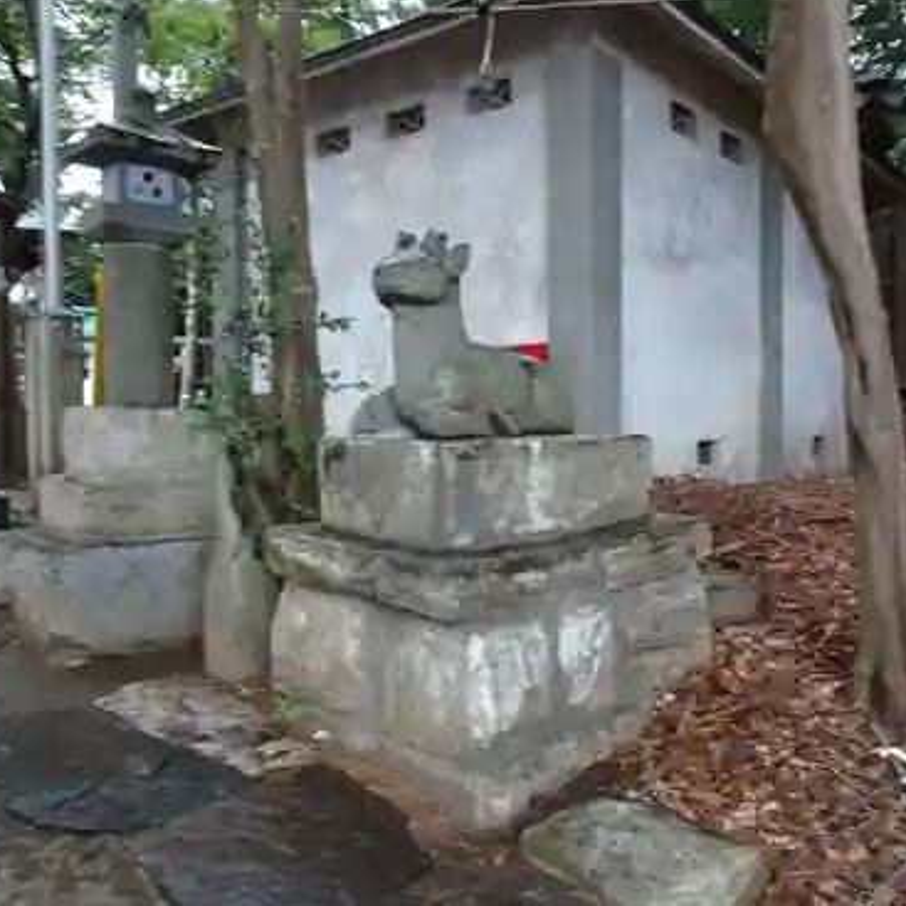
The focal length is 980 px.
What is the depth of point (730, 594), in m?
3.906
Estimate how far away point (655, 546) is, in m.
3.404
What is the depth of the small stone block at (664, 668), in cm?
337.5
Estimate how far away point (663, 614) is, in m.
3.404
